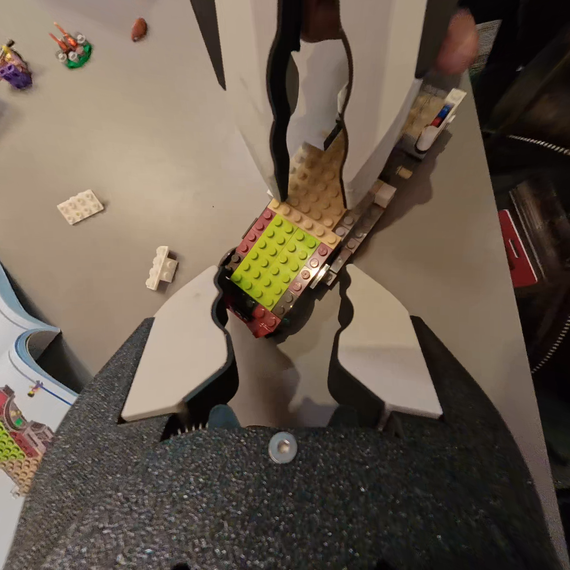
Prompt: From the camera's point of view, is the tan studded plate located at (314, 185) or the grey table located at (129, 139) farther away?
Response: grey table

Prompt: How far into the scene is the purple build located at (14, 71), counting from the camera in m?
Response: 0.216

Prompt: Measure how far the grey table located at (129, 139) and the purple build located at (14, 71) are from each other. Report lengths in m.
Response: 0.136

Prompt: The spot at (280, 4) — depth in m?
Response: 0.083

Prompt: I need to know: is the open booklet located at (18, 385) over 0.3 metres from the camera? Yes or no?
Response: No.

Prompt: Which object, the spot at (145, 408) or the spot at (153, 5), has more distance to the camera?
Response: spot at (153, 5)

